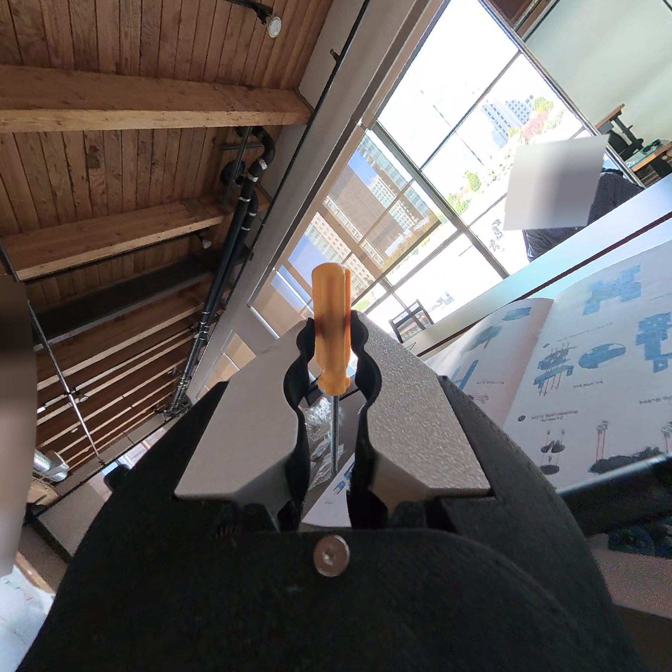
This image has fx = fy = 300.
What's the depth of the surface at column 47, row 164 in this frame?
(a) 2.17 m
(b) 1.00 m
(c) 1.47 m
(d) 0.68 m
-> (a)
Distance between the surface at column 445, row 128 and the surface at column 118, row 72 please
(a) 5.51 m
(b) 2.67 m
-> (b)
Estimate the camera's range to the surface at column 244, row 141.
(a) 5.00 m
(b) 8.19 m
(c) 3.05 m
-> (c)
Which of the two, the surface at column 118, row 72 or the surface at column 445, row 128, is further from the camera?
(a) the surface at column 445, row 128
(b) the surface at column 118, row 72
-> (a)
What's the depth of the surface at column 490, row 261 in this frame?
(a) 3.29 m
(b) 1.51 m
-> (a)
